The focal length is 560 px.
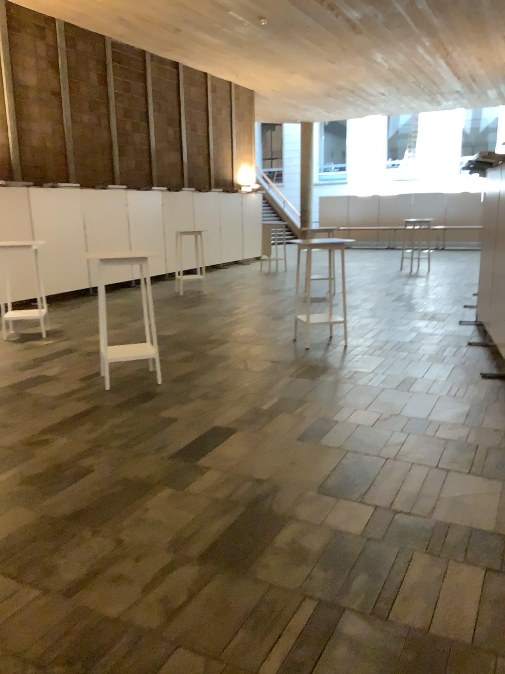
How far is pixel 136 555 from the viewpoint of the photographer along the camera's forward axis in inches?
101

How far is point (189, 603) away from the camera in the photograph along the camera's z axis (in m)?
2.26

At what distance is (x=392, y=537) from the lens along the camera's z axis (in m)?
2.70

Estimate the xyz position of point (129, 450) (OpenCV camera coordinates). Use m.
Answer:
(-0.80, 0.79, 3.68)

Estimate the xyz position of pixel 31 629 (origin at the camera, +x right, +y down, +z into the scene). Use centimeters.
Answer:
(-83, 114, 213)

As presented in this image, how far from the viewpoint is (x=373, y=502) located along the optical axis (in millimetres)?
3012

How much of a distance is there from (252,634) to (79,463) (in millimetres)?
1793

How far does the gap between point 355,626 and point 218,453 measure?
5.46 feet

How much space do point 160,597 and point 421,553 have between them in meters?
1.18

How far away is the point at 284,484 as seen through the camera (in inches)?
127

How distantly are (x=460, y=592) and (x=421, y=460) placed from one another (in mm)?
1239

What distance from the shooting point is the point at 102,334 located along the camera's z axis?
4984mm

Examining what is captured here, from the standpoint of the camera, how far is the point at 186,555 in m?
2.57

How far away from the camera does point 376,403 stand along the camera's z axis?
4547mm

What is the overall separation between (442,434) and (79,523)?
2.46m

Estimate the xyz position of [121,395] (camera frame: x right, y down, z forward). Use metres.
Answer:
(-1.10, 0.55, 4.74)

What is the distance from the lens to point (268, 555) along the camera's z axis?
2566 millimetres
